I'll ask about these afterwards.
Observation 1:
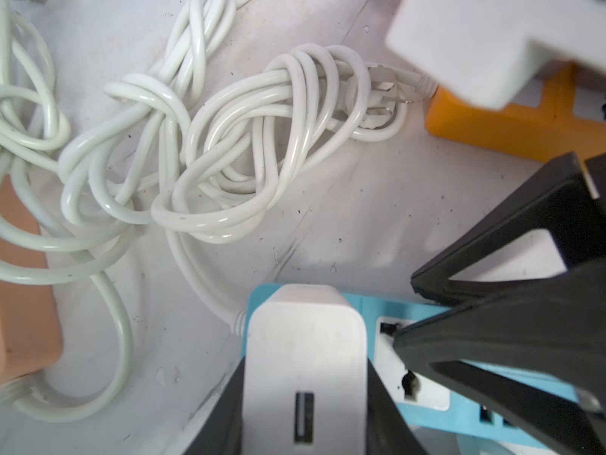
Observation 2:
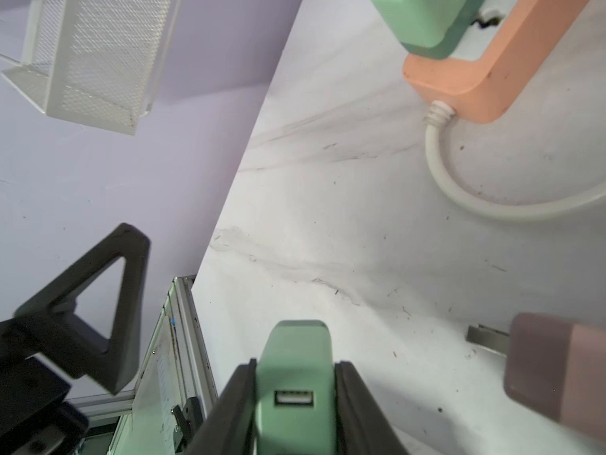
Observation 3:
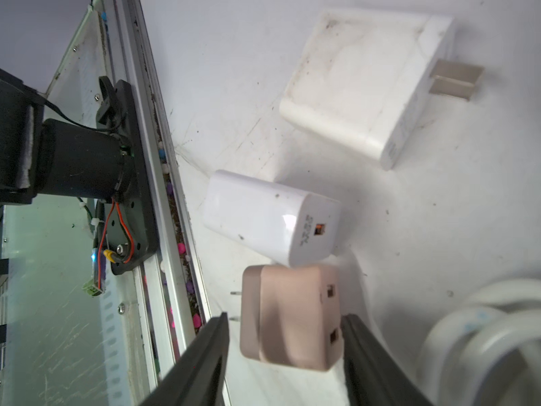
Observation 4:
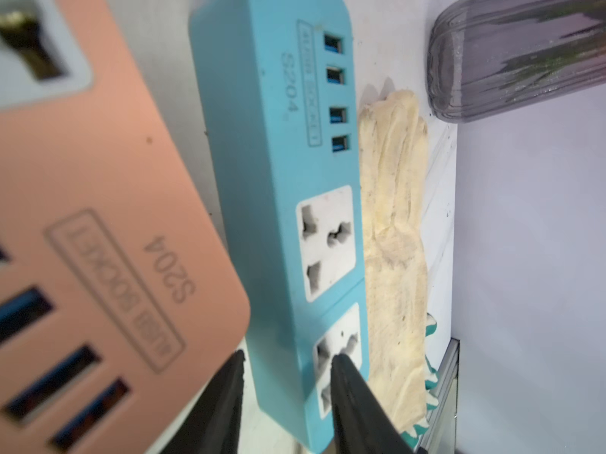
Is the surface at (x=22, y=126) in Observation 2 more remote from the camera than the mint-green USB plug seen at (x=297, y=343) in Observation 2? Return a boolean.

true

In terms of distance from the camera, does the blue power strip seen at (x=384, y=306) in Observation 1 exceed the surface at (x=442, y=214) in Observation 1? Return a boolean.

false

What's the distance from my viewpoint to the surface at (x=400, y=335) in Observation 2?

roughly 15.8 cm

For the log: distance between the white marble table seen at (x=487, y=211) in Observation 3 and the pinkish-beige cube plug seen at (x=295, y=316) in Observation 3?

roughly 9.0 cm

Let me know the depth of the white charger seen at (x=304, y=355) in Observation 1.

roughly 6.6 cm

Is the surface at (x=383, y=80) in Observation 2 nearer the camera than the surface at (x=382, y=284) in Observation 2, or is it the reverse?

the surface at (x=382, y=284) in Observation 2

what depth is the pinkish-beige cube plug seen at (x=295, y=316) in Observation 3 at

roughly 10.1 cm

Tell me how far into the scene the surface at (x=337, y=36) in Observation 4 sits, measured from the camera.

roughly 9.0 cm

